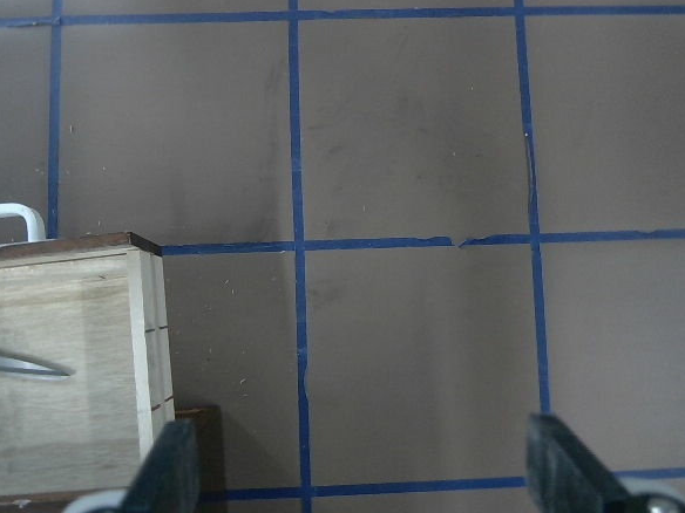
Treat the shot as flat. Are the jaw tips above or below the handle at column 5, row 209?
The jaw tips appear below the handle at column 5, row 209 in the shot.
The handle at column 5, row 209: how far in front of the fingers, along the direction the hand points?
23.1 centimeters.
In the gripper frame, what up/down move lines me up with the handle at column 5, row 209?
Shift 5.1 centimeters up.
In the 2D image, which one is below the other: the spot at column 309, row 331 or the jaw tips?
The jaw tips appear below the spot at column 309, row 331 in the 2D image.
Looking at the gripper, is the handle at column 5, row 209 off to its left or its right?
Easy: left.
